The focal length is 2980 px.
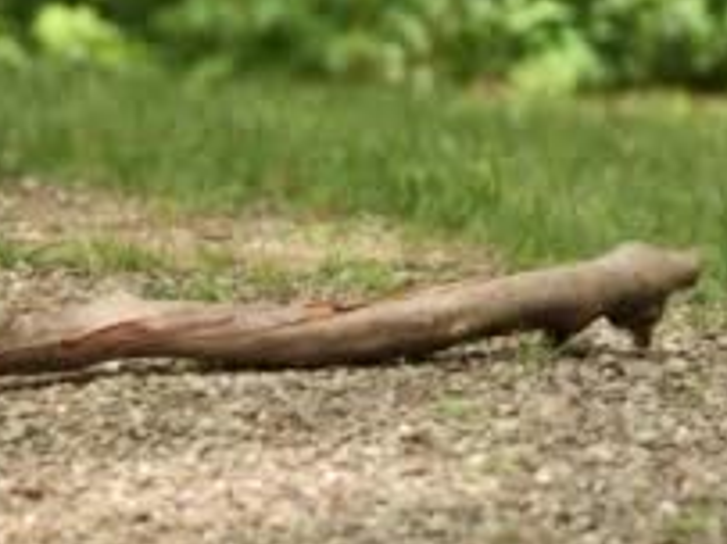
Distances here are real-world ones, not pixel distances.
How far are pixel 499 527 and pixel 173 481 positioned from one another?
472mm

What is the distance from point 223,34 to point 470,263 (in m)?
6.06

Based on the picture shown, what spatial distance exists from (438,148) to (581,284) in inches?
126

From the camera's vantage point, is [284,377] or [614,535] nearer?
[614,535]

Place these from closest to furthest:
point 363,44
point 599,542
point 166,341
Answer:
point 599,542 → point 166,341 → point 363,44

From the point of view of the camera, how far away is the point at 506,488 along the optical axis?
3.38 m

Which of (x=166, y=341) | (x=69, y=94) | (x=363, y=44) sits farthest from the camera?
(x=363, y=44)

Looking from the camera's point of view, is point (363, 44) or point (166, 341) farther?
point (363, 44)

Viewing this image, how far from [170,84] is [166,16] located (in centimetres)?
183

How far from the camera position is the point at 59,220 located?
19.7 feet

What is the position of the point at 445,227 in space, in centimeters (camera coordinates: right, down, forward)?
(16, -9, 592)

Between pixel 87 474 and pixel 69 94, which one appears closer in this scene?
pixel 87 474

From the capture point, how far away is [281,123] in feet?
25.7

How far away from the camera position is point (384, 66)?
10996 mm

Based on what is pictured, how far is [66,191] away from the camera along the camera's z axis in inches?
257

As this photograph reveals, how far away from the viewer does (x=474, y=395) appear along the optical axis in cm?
383

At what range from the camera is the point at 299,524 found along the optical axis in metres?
3.32

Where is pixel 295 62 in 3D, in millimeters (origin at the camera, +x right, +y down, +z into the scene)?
(-255, -786, 11166)

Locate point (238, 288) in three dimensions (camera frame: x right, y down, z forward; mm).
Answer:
(-208, 27, 4929)

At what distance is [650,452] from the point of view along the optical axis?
355 cm

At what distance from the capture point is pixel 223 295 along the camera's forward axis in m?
4.84

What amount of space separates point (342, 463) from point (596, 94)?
7.82m

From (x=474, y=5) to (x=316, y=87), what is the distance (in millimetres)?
1184
